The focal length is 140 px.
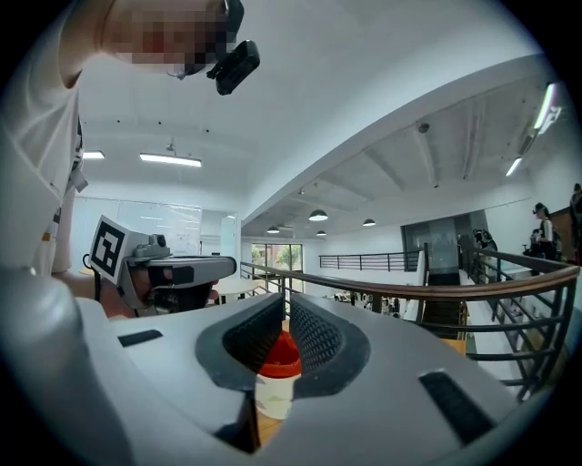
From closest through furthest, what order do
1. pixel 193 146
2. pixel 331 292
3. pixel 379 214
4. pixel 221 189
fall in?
pixel 193 146 < pixel 221 189 < pixel 379 214 < pixel 331 292

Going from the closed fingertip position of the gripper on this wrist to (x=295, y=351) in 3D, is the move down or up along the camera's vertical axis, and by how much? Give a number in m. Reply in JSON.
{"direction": "down", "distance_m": 0.311}

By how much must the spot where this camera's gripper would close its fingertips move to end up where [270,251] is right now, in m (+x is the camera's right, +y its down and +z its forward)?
(-0.946, 1.195, 7.389)

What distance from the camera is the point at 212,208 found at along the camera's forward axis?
3.362 meters

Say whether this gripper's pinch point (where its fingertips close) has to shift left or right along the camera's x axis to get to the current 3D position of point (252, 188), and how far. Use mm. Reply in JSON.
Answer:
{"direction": "left", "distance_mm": 846}

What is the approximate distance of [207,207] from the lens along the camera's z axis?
130.13 inches

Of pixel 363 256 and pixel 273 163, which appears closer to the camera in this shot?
pixel 273 163

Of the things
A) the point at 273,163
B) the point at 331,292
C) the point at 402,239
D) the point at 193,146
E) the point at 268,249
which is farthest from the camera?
the point at 331,292

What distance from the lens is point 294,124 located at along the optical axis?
1745 mm

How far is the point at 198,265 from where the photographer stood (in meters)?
0.149

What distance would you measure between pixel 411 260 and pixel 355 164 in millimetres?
4689

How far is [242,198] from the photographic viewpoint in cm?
377.2

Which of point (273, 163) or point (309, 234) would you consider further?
point (309, 234)

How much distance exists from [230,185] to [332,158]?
3.214m

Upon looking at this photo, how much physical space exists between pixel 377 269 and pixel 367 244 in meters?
1.307

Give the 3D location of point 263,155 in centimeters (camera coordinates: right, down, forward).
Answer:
(-52.3, -157.4, 271.5)

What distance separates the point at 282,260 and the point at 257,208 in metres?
5.436

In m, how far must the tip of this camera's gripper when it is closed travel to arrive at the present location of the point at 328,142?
1.451

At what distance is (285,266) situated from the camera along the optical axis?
7.801 meters

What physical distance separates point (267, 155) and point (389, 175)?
4026 millimetres

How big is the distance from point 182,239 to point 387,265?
24.901ft

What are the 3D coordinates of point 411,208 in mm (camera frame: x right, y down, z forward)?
(5085, -828, 4523)

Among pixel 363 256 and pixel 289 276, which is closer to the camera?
pixel 289 276

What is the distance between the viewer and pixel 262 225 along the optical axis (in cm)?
695.1

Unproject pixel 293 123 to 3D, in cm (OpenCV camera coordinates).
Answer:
(8.2, -158.4, 177.1)

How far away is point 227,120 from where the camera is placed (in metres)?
2.119

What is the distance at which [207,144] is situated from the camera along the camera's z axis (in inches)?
101.10
